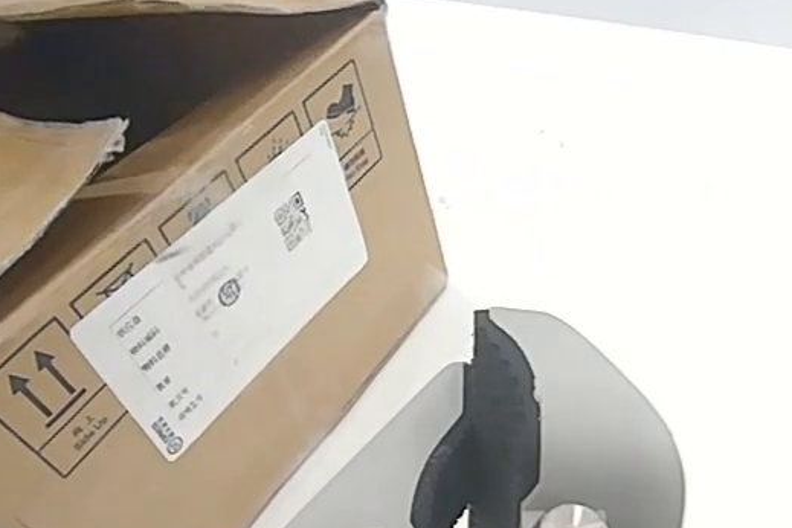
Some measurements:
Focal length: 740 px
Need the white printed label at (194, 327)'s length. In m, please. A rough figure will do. 0.12
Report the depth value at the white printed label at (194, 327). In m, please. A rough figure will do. 0.26
